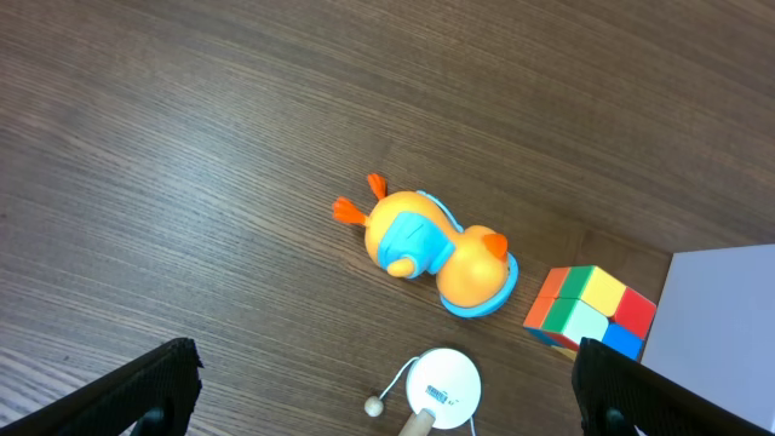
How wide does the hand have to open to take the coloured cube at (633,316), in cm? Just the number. 2.4
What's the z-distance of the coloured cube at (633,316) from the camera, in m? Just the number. 0.241
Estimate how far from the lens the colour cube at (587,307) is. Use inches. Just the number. 9.4
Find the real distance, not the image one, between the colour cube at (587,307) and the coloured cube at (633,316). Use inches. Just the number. 1.2
